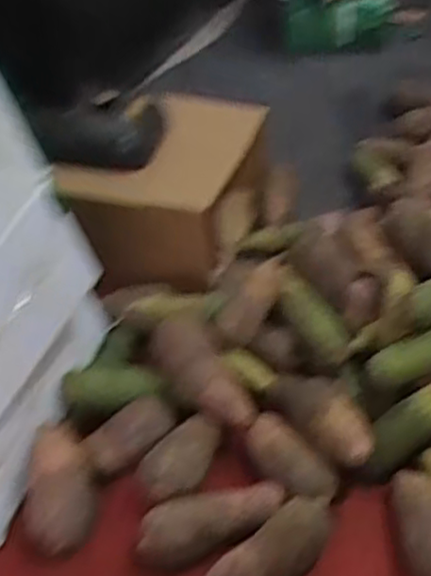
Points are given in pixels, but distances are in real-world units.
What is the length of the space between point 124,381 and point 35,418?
0.414ft

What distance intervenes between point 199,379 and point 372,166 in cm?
65.4

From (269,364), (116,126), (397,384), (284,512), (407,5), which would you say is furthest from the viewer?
(407,5)

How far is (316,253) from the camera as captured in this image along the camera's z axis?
1040 mm

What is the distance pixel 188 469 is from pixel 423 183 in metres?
0.80

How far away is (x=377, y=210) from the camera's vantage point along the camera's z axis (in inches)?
47.87

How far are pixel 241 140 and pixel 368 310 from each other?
0.53 m

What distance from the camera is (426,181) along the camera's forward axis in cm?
133.2

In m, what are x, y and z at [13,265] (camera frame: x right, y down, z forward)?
(-0.211, -0.020, 0.773)

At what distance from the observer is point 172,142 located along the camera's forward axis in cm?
137.4

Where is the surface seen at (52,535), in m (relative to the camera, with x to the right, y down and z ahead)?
(-0.185, 0.280, 0.777)

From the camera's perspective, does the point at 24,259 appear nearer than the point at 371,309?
Yes

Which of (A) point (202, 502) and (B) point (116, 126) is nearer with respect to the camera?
(A) point (202, 502)

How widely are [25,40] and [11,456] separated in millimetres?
703

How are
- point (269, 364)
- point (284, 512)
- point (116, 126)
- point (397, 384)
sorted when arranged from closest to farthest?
point (284, 512) → point (397, 384) → point (269, 364) → point (116, 126)

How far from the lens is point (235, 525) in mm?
758

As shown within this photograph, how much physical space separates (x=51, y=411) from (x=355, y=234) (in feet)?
1.59

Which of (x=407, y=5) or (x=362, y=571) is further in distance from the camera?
(x=407, y=5)

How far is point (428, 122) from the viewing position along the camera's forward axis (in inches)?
55.95

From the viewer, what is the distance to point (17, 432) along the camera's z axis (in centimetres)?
83.3

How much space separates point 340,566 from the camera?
0.73m

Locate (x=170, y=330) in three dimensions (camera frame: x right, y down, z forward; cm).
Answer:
(-5.9, 5.8, 94.0)

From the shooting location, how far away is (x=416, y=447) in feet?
2.60
